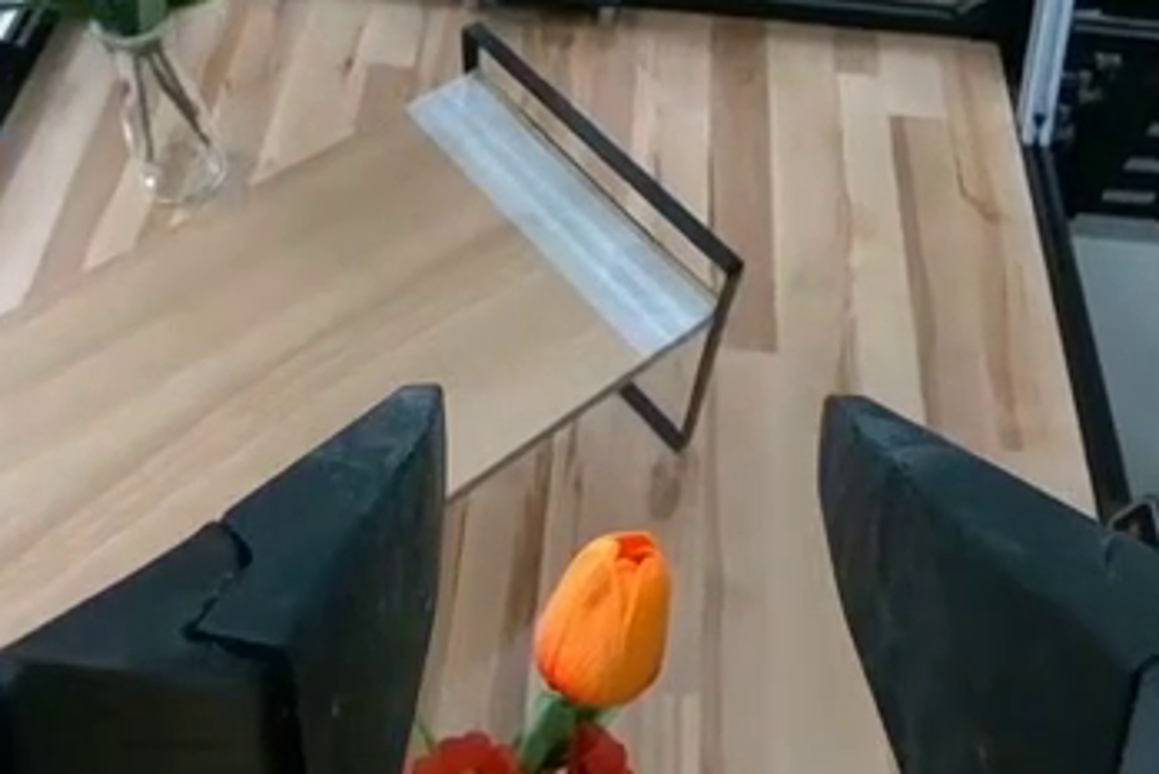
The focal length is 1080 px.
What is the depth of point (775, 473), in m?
0.622
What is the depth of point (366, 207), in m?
0.536
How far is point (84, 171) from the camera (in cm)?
73.0
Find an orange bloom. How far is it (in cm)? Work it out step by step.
Position in the image: (606, 612)
Opposite edges: (602, 539), (602, 705)
Apparent size = 705 − 539 = 166 px
True size ≈ 4.0 cm
Depth = focal length × true size ÷ apparent size = 1080 × 4.0 ÷ 166 = 26.0 cm
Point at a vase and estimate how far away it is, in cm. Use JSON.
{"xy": [187, 167], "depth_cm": 71.5}
